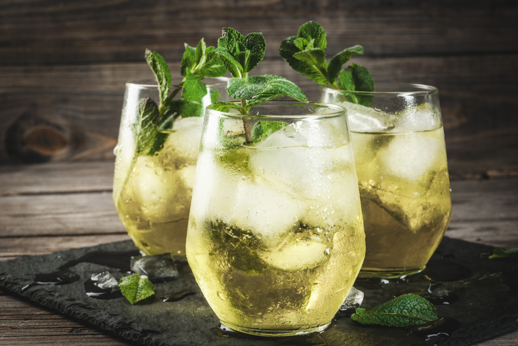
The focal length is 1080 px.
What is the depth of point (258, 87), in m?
0.495
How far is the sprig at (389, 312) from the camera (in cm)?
54.7
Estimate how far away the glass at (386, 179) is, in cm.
64.2
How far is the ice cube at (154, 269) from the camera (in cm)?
63.4
